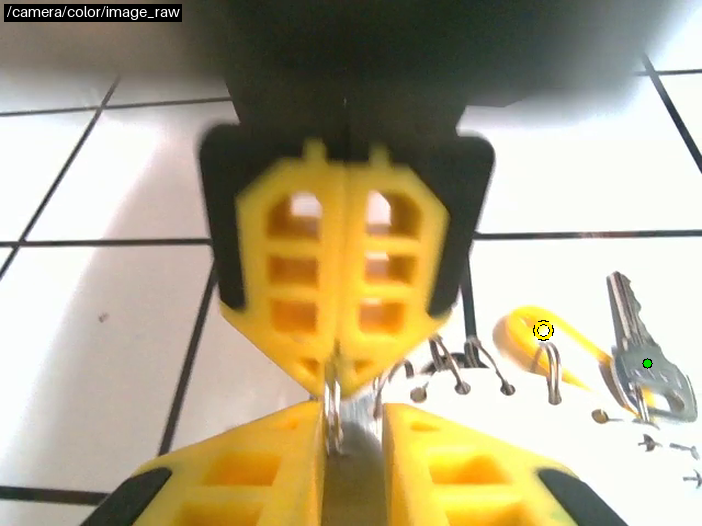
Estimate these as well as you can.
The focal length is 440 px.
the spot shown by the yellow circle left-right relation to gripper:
right
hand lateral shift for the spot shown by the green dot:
right: 9.3 cm
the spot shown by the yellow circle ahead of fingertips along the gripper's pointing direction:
5.2 cm
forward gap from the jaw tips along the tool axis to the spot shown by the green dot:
4.0 cm
